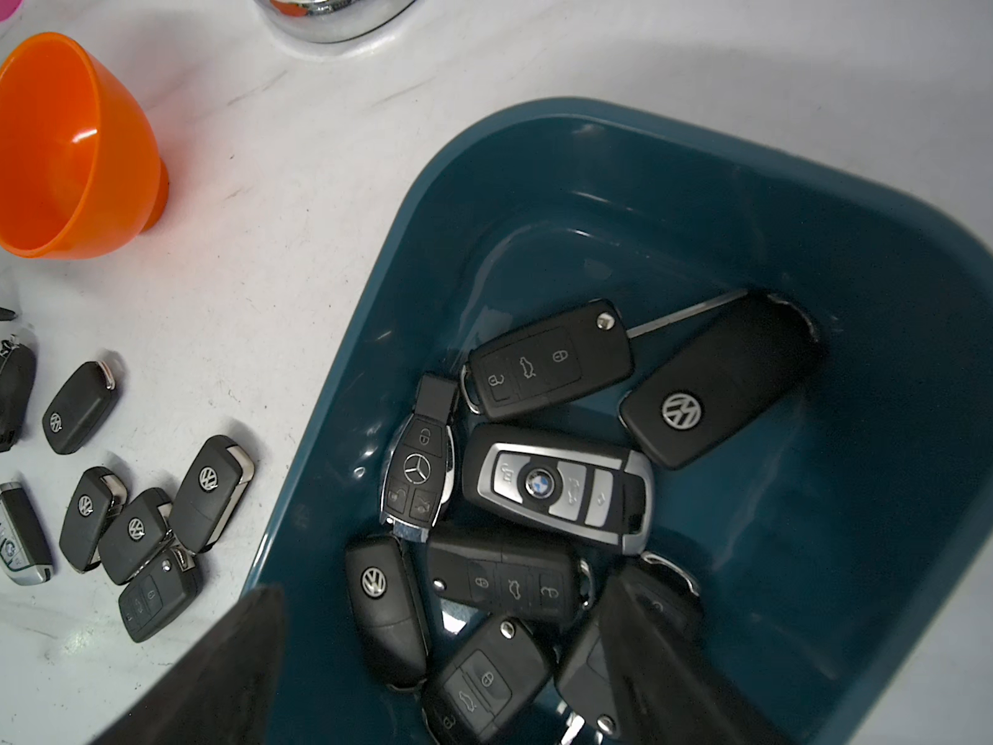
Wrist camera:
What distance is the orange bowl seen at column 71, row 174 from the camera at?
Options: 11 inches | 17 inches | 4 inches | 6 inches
11 inches
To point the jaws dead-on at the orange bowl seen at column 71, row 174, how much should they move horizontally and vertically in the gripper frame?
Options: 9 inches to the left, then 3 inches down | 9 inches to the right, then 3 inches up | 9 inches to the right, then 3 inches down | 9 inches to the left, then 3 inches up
9 inches to the left, then 3 inches up
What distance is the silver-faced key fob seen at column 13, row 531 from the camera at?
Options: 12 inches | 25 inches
12 inches
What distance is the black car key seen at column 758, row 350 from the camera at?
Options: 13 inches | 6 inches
6 inches
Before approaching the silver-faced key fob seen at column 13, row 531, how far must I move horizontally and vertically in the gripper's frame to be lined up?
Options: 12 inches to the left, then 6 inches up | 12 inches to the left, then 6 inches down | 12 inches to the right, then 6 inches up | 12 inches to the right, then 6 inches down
12 inches to the left, then 6 inches down
